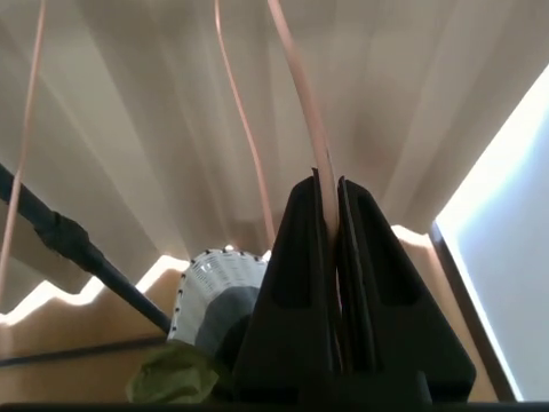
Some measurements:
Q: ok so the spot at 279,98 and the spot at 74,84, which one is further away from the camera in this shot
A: spot at 279,98
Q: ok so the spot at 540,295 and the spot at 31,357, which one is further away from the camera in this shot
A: spot at 31,357
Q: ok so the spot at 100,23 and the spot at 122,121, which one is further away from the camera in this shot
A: spot at 122,121
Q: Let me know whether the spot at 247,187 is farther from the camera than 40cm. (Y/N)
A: Y
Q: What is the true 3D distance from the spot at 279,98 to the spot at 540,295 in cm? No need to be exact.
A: 70
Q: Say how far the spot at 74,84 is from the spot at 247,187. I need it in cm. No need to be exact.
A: 45
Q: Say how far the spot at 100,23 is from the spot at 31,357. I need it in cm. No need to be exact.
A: 92
